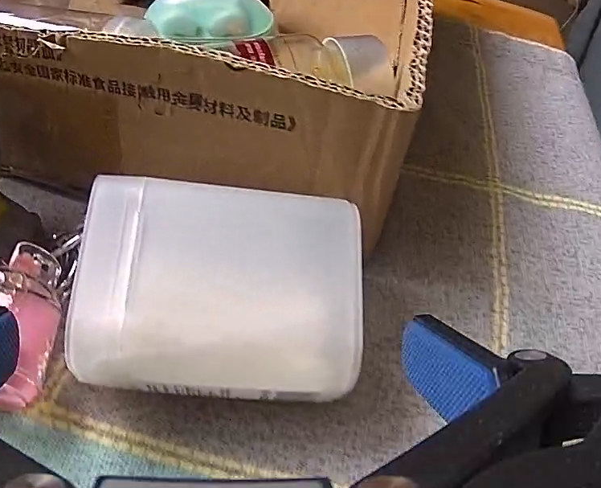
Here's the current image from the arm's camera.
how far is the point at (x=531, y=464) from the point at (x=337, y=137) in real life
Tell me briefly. Roughly 0.134 metres in a straight line.
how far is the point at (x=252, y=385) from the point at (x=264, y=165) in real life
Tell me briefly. Roughly 0.073 metres in a straight line.
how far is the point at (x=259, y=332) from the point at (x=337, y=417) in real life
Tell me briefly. Roughly 0.048 metres in a straight line.
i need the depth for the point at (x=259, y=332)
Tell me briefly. Roughly 0.163 metres.
